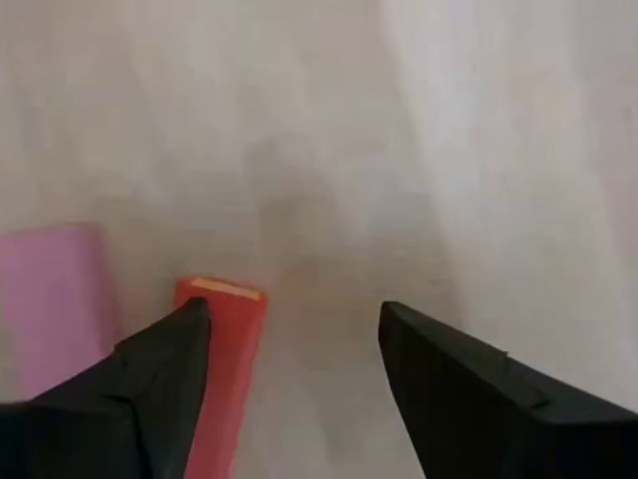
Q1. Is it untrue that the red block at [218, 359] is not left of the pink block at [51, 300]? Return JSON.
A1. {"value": "no"}

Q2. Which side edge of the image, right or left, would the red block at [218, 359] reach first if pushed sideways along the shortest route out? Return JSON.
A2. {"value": "left"}

